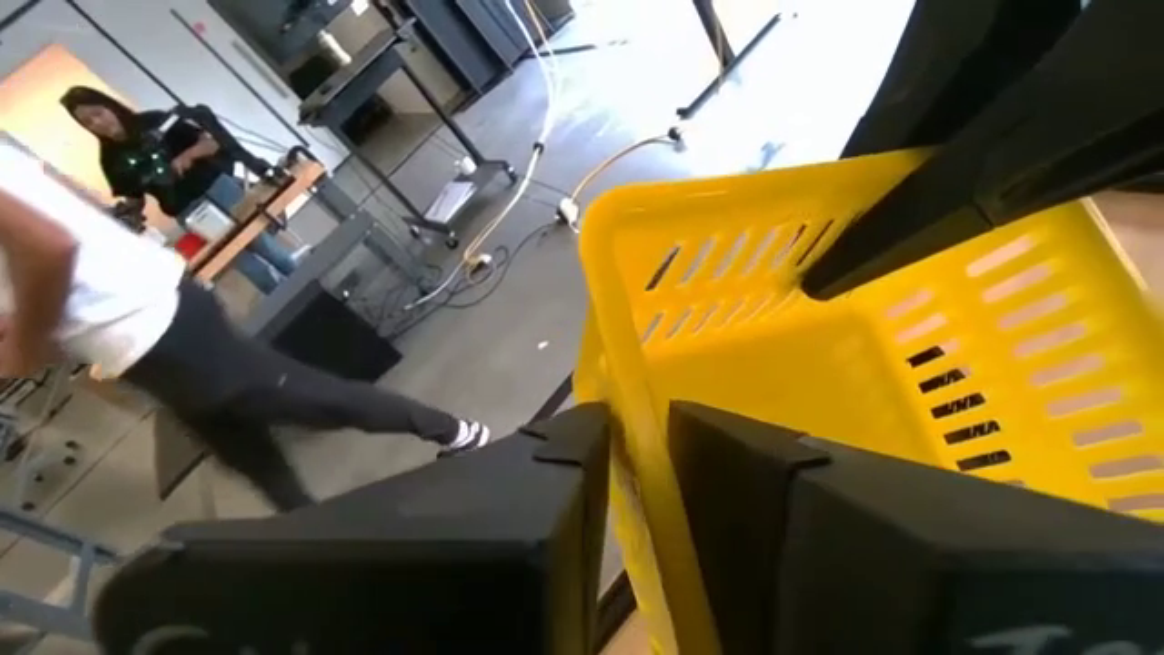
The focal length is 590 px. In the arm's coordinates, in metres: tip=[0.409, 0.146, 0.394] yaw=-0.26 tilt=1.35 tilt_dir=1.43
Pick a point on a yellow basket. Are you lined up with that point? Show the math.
Yellow basket: pixel (975, 370)
Spot straight below the gripper: (641, 435)
Gap right in the image ~ 0.076 m
Gap up in the image ~ 0.056 m
Image right, in the arm's axes = (cos(yaw), sin(yaw)) = (cos(-0.26), sin(-0.26)) = (0.966, -0.257)
Image up, in the arm's axes = (-sin(yaw), cos(yaw)) = (0.257, 0.966)
Move = gap right * image right + gap up * image up = 0.076 * (0.966, -0.257) + 0.056 * (0.257, 0.966) = (0.088, 0.035) m
New position = tip + move = (0.409, 0.146) + (0.088, 0.035) = (0.497, 0.181) m
Length of the move = sqrt(0.088**2 + 0.035**2) = 0.095 m
Lined up (within 0.02 m)? 0.095 >= 0.02, so no
